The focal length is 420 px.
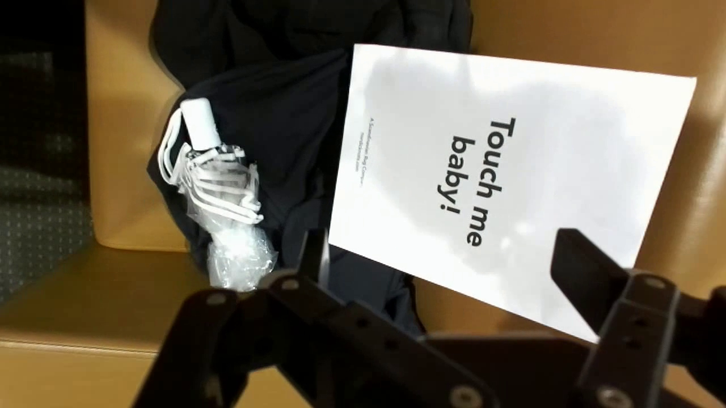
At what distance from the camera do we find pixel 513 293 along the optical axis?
40.6cm

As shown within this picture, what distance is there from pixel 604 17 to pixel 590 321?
0.328 m

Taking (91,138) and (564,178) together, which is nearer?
(564,178)

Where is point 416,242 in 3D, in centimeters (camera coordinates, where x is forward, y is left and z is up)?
(44.1, -5.4, -4.0)

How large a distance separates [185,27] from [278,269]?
0.326 meters

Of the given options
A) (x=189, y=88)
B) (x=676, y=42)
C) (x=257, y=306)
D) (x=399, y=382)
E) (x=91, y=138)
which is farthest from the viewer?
(x=91, y=138)

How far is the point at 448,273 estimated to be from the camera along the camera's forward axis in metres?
0.431

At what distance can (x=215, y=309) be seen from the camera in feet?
0.335

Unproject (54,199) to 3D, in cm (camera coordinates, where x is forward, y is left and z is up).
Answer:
(110.4, 82.7, 1.5)

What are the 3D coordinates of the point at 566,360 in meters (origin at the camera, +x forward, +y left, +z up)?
(0.090, -0.043, -0.034)

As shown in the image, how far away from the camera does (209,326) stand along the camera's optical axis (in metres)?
0.096

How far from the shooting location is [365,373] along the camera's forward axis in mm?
82

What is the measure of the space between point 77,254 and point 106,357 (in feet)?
0.870

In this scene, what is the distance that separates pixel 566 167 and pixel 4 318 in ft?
2.014

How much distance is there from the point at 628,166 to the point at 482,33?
22.1 centimetres

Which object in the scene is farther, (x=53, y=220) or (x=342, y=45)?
(x=53, y=220)

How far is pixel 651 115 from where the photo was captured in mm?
328

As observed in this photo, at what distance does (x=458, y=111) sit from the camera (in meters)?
0.403

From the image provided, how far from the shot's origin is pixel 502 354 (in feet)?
0.301

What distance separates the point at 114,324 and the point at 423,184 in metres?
0.392

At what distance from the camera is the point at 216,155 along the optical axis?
0.502m

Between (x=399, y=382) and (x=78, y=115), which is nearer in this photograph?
(x=399, y=382)

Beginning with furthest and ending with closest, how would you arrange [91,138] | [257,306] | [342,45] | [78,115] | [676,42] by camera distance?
[78,115], [91,138], [342,45], [676,42], [257,306]
